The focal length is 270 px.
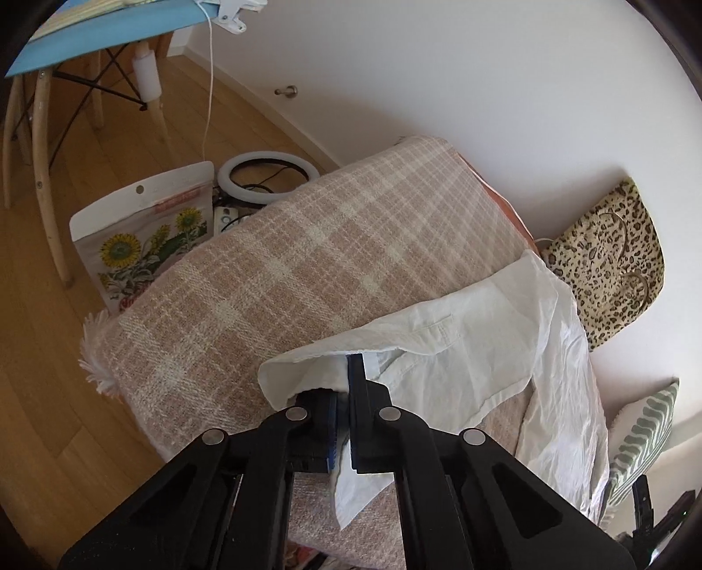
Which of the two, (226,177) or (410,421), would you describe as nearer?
(410,421)

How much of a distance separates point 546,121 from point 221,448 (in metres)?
0.739

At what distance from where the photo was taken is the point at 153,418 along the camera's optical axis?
87 mm

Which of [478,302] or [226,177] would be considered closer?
[478,302]

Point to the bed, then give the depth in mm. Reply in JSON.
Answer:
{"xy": [306, 245], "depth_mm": 166}

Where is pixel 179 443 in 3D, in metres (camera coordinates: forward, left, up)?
(0.088, 0.074, -0.068)

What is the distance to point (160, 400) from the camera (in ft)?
0.303

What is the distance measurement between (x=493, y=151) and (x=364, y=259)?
0.567 metres

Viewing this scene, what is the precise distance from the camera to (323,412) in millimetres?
82

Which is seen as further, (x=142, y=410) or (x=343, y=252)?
(x=343, y=252)

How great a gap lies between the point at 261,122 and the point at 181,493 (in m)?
0.962

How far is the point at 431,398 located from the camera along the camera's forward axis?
155 millimetres

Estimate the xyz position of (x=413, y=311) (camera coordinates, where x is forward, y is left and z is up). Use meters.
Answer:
(0.168, -0.043, -0.013)

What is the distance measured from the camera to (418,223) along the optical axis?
0.247 m

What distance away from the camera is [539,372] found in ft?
0.802

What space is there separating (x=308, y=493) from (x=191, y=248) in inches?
13.48

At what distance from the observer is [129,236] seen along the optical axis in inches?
8.78

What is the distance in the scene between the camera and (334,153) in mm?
740
